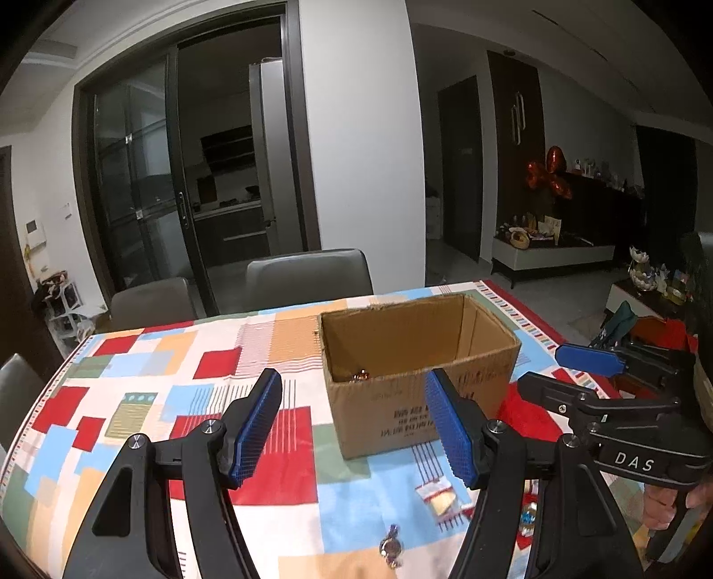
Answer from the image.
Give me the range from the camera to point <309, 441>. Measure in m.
0.36 meters
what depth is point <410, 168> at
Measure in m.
1.31 meters
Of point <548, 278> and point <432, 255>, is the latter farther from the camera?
Yes
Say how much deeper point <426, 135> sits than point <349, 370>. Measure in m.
2.65 meters
